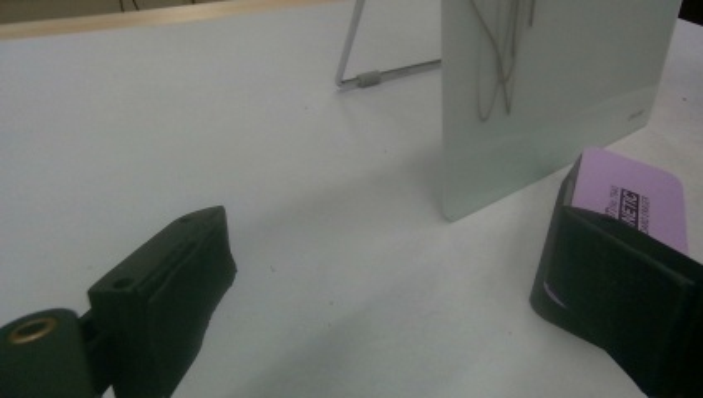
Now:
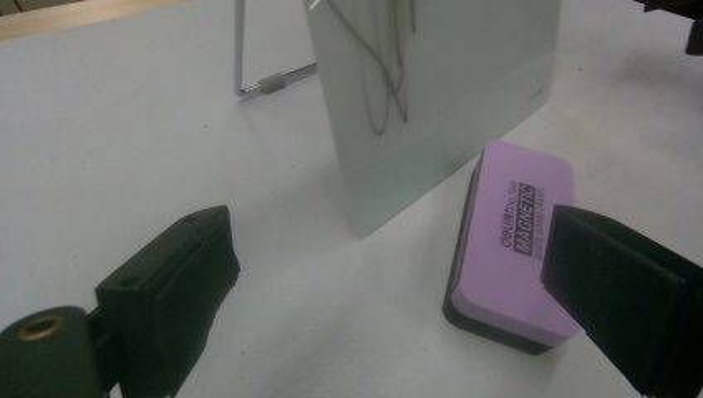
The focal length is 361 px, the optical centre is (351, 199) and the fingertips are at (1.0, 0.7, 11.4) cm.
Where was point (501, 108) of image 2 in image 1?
[599, 121]
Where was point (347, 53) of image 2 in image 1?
[469, 36]
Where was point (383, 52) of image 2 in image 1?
[500, 40]
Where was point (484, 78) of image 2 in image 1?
[588, 86]
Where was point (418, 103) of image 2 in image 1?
[523, 96]
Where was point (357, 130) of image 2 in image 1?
[464, 112]
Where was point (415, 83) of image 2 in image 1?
[523, 77]
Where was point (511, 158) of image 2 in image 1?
[612, 165]
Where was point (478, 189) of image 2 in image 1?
[575, 189]
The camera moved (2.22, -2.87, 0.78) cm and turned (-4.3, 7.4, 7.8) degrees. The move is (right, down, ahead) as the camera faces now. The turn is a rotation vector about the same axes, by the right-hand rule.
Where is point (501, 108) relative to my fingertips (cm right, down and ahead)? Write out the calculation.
In image 1: (599, 121)
Lens distortion: small
With the camera's turn undone = (599, 121) rotated by (4.3, -7.4, -7.8) degrees = (527, 71)
Disparity in y = 71 - 108 = -37 px
Pixels from centre = 71 - 199 = -128 px
Depth = (focal length * move down - pixels from centre * move ahead) / disparity = (361 * (-2.87) - (-128) * 0.78) / (-37) = (-1036.07 - (-99.84)) / (-37) = -936.23 / (-37) = 25.3 cm
Right of the camera = (x - centre x) * depth / focal length = (501 - 351) * 25.3 / 361 = 10.5 cm
Down from the camera = (y - centre y) * depth / focal length = (108 - 199) * 25.3 / 361 = -6.4 cm
From the fingertips = (right, down, depth) - fingertips = (10.5, -6.4, 25.3) - (1.0, 0.7, 11.4) = (9.5, -7.1, 13.9) cm
Would the fingertips close on that exact spot? no
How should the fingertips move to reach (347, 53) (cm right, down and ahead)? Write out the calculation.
In image 1: (469, 36)
Lens distortion: small
With the camera's turn undone = (469, 36) rotated by (4.3, -7.4, -7.8) degrees = (398, -4)
Disparity in y = -4 - 53 = -57 px
Pixels from centre = -4 - 199 = -203 px
Depth = (focal length * move down - pixels from centre * move ahead) / disparity = (361 * (-2.87) - (-203) * 0.78) / (-57) = (-1036.07 - (-158.34)) / (-57) = -877.73 / (-57) = 15.4 cm
Right of the camera = (x - centre x) * depth / focal length = (347 - 351) * 15.4 / 361 = -0.2 cm
Down from the camera = (y - centre y) * depth / focal length = (53 - 199) * 15.4 / 361 = -6.2 cm
From the fingertips = (right, down, depth) - fingertips = (-0.2, -6.2, 15.4) - (1.0, 0.7, 11.4) = (-1.2, -6.9, 4.0) cm
Would the fingertips close on that exact spot? no
